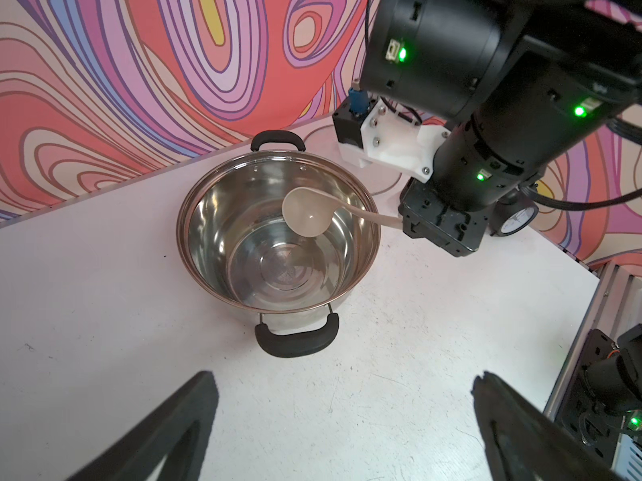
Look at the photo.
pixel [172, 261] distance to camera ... 44.7 cm
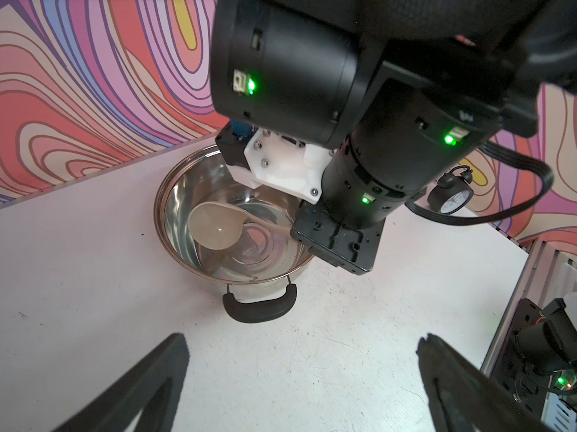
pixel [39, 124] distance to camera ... 44.3 cm
